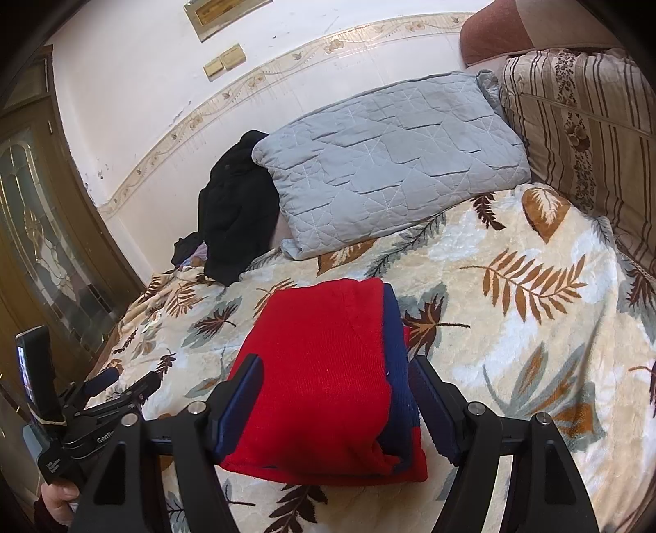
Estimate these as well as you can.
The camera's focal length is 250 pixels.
Please compute the straight-line distance between the spot at (435, 274) and the spot at (386, 225).
A. 159 millimetres
B. 97 millimetres
Answer:
A. 159 millimetres
Estimate the camera's range to the spot at (385, 447).
A. 73 millimetres
B. 151 millimetres
Answer:
B. 151 millimetres
If I'm looking through this camera, how far away is the spot at (371, 300)?
A. 291 millimetres
B. 408 millimetres
Answer:
A. 291 millimetres
What is the depth value of the spot at (386, 225)?
A. 1345 millimetres
B. 454 millimetres
C. 264 millimetres
D. 782 millimetres
Answer:
B. 454 millimetres
What is the true 3D distance from the spot at (371, 300) to the spot at (385, 447)?
A. 566 millimetres
B. 311 millimetres
C. 171 millimetres
Answer:
C. 171 millimetres
